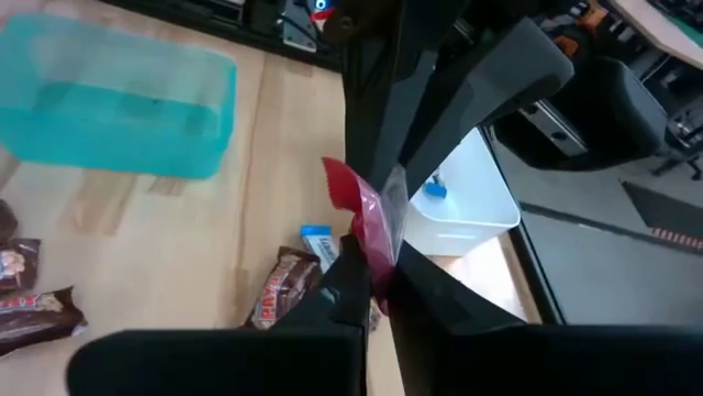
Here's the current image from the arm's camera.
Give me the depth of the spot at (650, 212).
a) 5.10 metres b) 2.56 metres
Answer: b
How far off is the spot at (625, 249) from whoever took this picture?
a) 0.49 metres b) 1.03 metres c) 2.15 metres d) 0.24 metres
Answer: c
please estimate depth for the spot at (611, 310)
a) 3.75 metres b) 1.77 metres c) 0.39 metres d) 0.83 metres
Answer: b
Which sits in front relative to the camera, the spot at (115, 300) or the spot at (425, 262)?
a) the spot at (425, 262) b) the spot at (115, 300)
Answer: a
